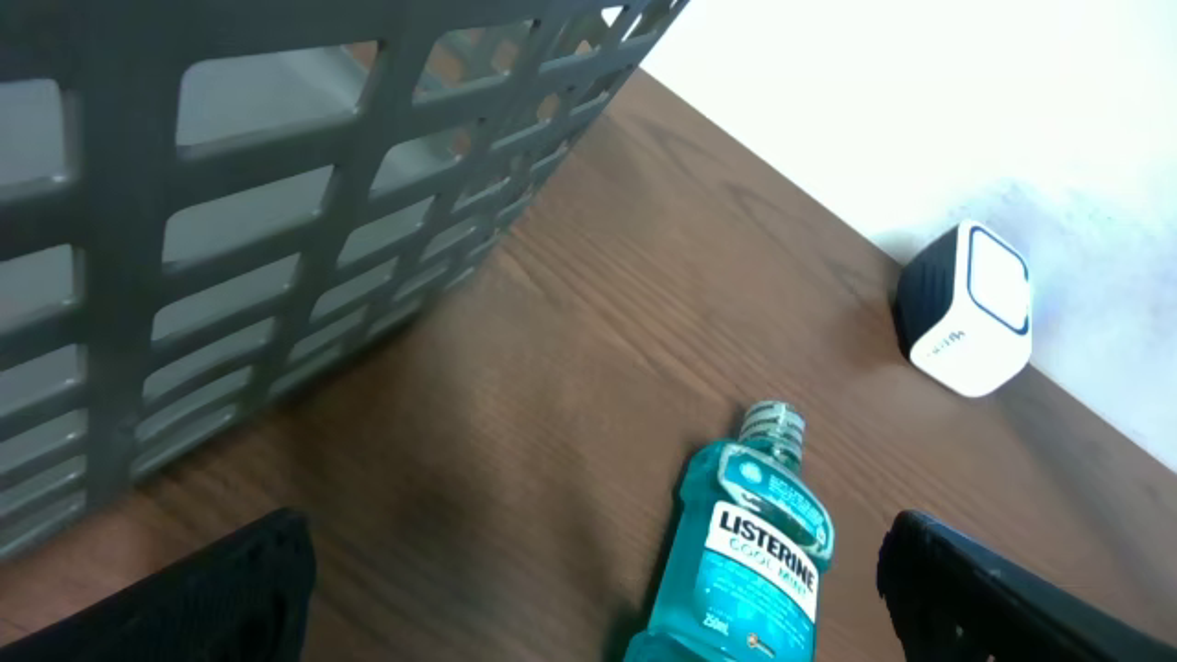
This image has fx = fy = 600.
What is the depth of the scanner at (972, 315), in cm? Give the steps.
Physical size ≈ 12.3 cm
Edges: (914, 257), (1023, 366)
Apparent size = √((1023 − 914)² + (366 − 257)²) = 154 px
Depth = focal length × physical size / apparent size = 600 × 12.3 / 154 = 47.9 cm
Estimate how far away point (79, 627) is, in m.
0.061
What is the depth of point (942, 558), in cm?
7.9
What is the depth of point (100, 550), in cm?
16.4
